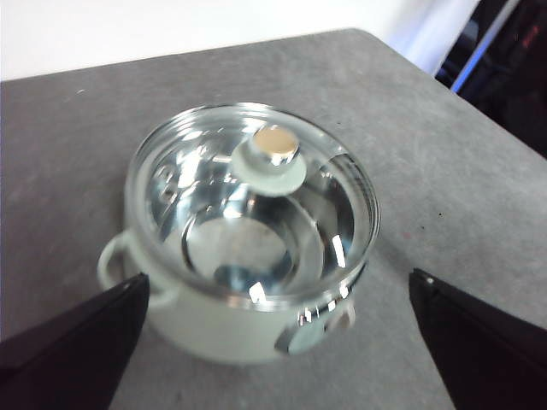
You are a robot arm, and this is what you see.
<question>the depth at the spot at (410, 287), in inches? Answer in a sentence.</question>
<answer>The spot at (410, 287) is at a depth of 5.2 inches.</answer>
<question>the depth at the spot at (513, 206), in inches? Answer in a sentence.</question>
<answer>The spot at (513, 206) is at a depth of 27.2 inches.</answer>
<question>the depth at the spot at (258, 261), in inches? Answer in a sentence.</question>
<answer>The spot at (258, 261) is at a depth of 18.6 inches.</answer>
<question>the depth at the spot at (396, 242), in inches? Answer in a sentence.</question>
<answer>The spot at (396, 242) is at a depth of 22.4 inches.</answer>
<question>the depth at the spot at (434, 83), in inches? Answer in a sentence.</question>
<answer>The spot at (434, 83) is at a depth of 37.5 inches.</answer>
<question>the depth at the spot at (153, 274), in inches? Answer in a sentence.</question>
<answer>The spot at (153, 274) is at a depth of 12.5 inches.</answer>
